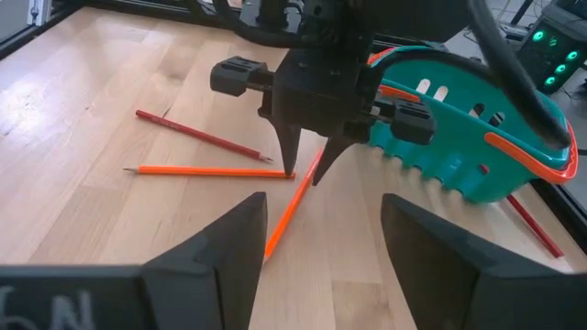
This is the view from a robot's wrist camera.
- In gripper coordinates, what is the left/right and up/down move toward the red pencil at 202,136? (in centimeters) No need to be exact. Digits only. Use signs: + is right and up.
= (-12, -4)
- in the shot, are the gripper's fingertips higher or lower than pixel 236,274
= higher
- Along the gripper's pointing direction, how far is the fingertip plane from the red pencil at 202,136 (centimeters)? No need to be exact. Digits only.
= 24
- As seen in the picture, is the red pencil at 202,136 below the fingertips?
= no
